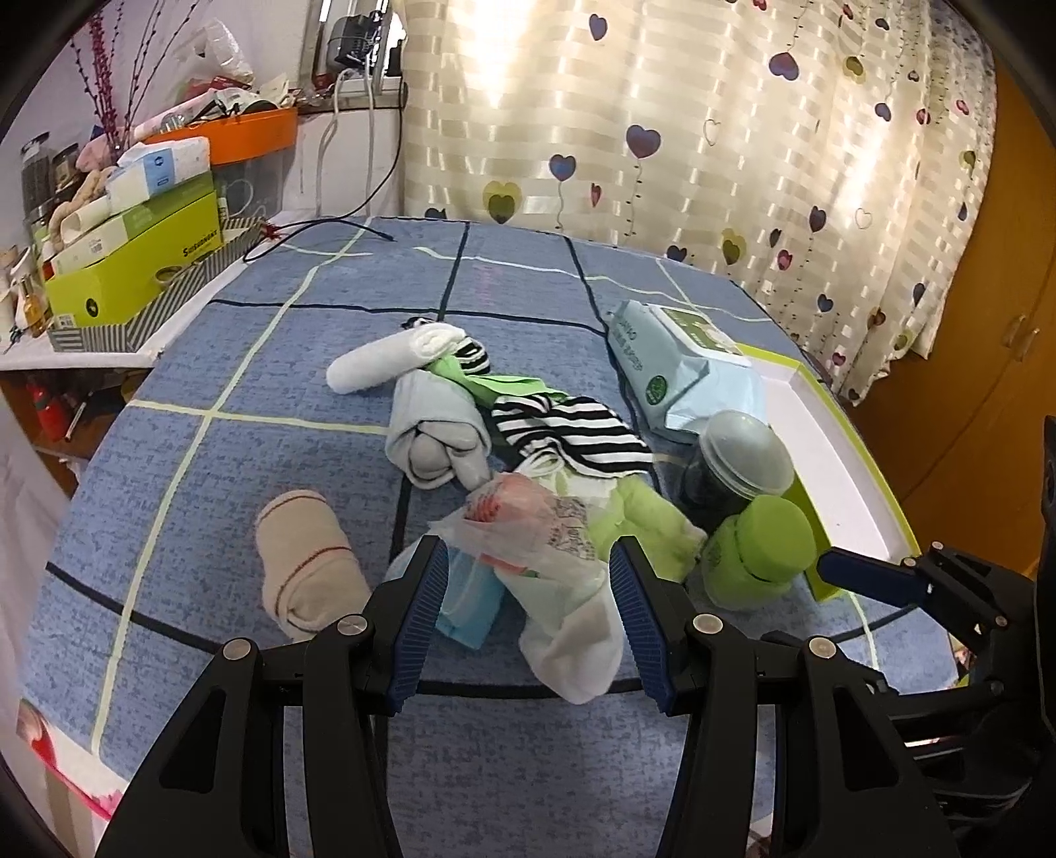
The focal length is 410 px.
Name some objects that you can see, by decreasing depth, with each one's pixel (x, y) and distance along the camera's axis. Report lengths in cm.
1. green cardboard box: [846, 500]; 30.3 cm
2. black white striped cloth: [471, 355]; 29.9 cm
3. wet wipes package: [681, 369]; 28.4 cm
4. light green cloth: [485, 389]; 25.0 cm
5. white rolled cloth: [369, 365]; 24.6 cm
6. clear jar with lid: [738, 459]; 22.5 cm
7. gray folded sock: [437, 435]; 22.0 cm
8. black white striped cloth: [585, 433]; 21.3 cm
9. light green cloth: [668, 540]; 20.2 cm
10. green plastic jar: [754, 557]; 18.3 cm
11. clear plastic bag: [536, 540]; 16.3 cm
12. beige rolled cloth: [313, 578]; 14.3 cm

